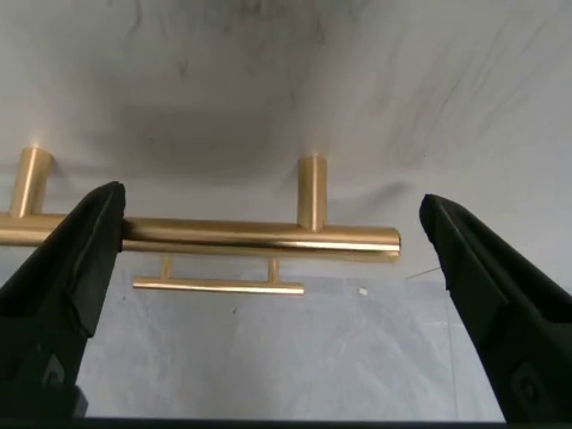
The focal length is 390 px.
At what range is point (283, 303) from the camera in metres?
0.52

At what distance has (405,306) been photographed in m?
0.54

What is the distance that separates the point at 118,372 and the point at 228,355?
0.465ft

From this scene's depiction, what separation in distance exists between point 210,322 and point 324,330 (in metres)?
0.15

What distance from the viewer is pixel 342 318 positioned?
1.721 feet

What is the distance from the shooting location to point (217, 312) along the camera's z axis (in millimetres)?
510

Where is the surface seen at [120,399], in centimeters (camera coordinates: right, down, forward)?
(-20.8, 23.4, 47.5)

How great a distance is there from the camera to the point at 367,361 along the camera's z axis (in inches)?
20.29

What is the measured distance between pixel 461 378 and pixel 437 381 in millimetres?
32

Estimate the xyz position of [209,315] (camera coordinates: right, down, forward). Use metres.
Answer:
(-0.102, 0.132, 0.508)

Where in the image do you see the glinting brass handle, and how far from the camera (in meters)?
(225, 236), 0.141 meters

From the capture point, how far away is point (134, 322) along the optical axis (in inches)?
19.57

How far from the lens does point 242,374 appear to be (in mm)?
496

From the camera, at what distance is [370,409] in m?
0.50

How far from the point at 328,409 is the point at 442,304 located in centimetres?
20.4
